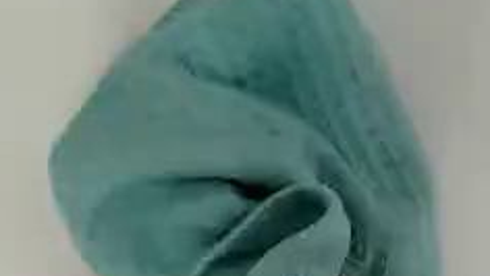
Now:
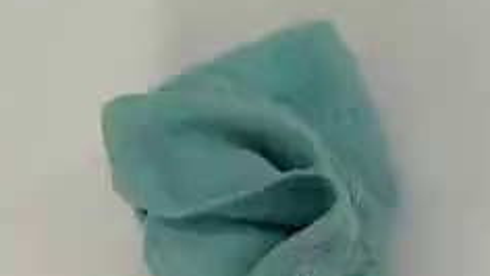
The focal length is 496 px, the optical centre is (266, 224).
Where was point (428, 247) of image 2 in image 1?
out of view
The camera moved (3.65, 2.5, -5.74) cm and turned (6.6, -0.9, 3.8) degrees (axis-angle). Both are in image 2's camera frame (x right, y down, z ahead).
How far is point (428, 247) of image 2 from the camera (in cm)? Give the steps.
Same point in image 1: out of view, so can't triangulate
Estimated depth ≈ 25.1 cm
